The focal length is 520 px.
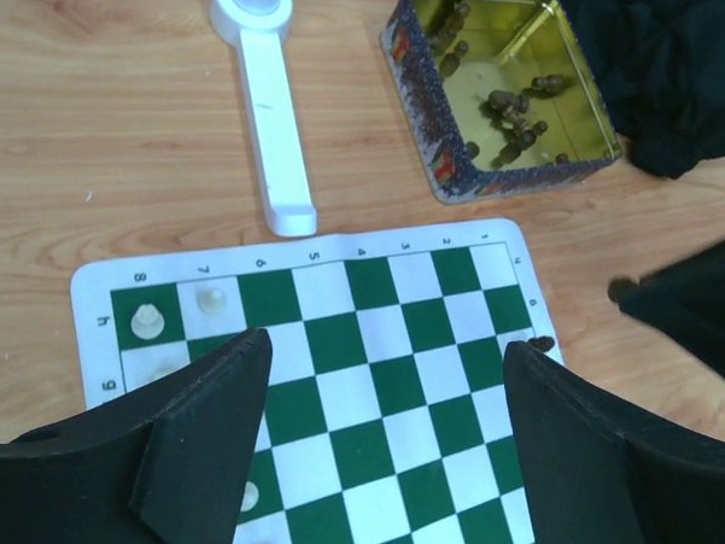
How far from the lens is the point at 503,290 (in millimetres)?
415

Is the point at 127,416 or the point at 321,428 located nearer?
the point at 127,416

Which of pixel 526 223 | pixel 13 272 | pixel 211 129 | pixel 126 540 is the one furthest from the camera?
pixel 526 223

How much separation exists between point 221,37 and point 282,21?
0.160 feet

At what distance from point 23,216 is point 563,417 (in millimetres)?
324

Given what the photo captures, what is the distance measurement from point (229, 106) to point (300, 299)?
0.15 meters

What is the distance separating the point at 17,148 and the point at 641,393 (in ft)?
1.62

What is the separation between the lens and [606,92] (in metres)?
0.50

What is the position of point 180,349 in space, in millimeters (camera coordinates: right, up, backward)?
(-109, -46, -317)

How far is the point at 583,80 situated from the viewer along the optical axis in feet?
1.55

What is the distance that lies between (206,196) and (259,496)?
0.636 feet

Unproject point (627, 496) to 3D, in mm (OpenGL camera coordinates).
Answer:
(37, -31, -69)

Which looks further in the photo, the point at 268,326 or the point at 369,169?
the point at 369,169

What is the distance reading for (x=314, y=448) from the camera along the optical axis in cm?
32.5

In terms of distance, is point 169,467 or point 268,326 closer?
point 169,467

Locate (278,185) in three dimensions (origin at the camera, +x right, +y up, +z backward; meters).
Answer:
(-0.056, 0.058, -0.353)

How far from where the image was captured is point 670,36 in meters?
0.48

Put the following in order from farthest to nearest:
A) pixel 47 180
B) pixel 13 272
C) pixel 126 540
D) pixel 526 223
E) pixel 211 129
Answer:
pixel 526 223, pixel 211 129, pixel 47 180, pixel 13 272, pixel 126 540

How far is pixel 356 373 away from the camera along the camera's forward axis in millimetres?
349

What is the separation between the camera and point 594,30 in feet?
1.76

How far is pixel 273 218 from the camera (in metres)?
0.35

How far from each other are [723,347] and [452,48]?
35.5 cm

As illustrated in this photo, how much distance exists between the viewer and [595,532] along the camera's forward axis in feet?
0.26
